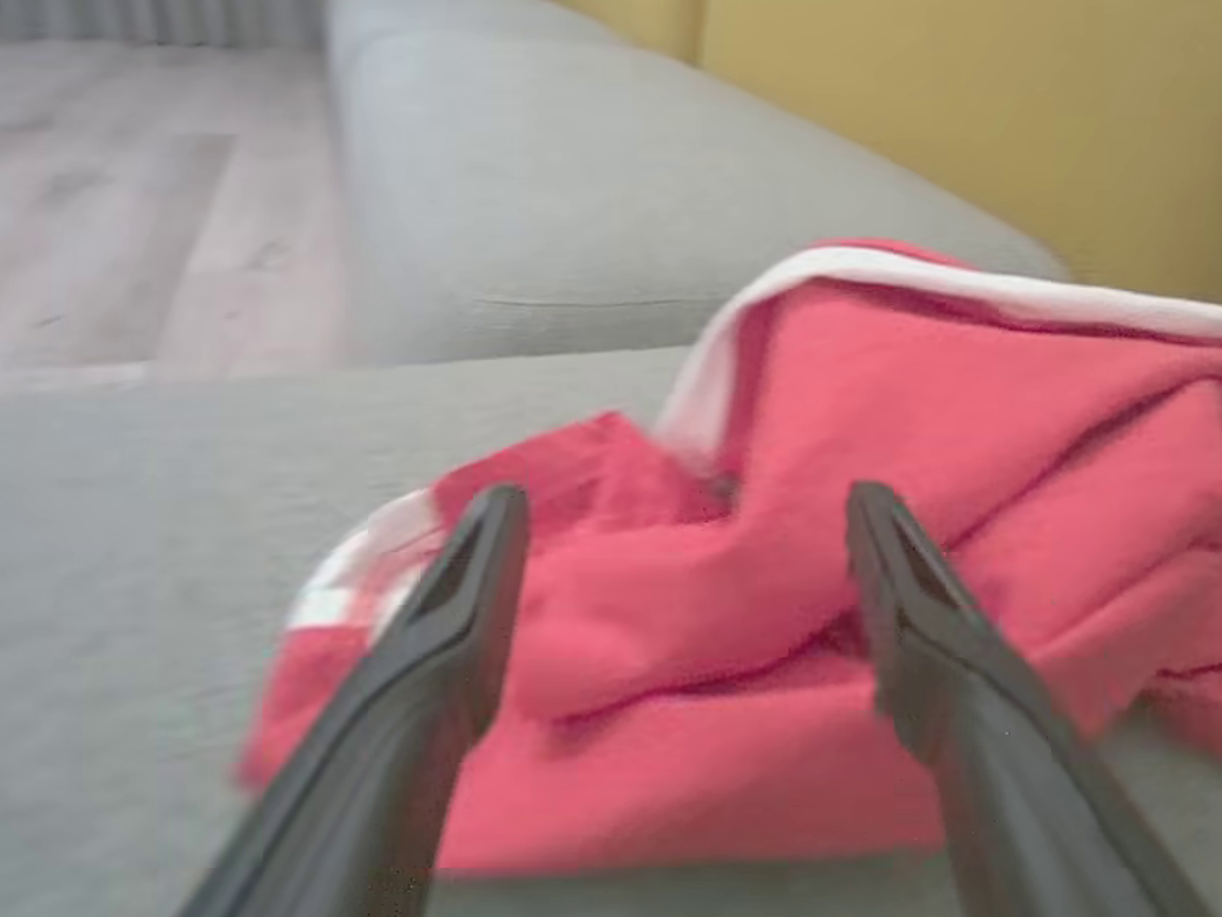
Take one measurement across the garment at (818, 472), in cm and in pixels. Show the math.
True size: about 12.9 cm
Edges: (794, 257), (863, 852)
Size in pixels = sqrt((863 - 794)^2 + (852 - 257)^2) = 599 px
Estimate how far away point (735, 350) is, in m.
0.206
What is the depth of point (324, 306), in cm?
119.7
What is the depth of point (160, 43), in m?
2.868
